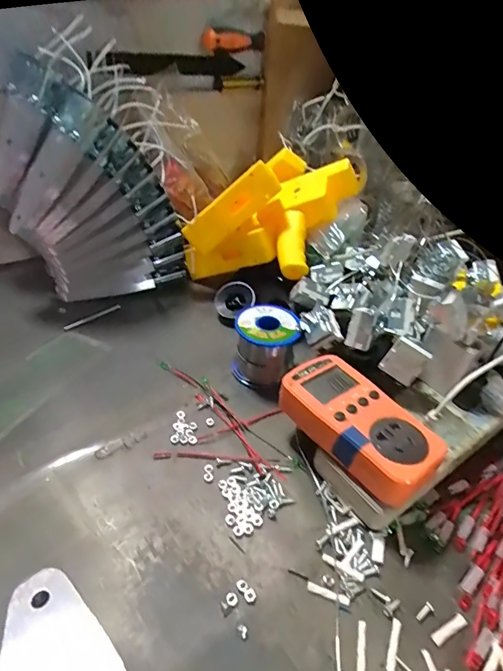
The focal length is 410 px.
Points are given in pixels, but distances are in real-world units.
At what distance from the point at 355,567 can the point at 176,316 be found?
0.340 meters

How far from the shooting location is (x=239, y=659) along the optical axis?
0.249 metres

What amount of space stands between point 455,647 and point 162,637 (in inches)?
7.21

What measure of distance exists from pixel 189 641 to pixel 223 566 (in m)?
0.048

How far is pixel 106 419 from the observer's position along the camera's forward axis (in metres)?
0.375

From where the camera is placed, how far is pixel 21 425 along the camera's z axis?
365 millimetres

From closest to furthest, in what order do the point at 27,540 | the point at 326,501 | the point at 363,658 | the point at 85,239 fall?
the point at 363,658 < the point at 27,540 < the point at 326,501 < the point at 85,239

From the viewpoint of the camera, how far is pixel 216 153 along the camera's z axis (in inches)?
25.73

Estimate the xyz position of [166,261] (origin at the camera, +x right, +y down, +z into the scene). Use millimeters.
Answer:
(-109, -95, 535)

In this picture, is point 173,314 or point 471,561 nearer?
point 471,561

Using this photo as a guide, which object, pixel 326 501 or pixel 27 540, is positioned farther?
pixel 326 501

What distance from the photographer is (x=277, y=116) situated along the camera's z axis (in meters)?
0.671

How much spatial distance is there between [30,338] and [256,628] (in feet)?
1.173

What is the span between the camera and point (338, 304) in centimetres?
45.6

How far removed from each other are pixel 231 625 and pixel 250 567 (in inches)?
1.45

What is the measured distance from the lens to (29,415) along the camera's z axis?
0.375 m

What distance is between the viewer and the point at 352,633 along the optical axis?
263 millimetres

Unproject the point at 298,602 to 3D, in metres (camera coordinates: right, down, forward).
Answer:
(0.031, 0.177, 0.275)

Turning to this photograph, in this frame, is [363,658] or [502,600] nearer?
[363,658]

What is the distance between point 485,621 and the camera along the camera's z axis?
273 mm

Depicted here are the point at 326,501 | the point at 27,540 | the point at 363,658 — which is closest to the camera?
the point at 363,658

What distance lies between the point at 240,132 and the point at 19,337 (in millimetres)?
452

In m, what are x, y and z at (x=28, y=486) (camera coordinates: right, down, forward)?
(-0.168, 0.114, 0.313)
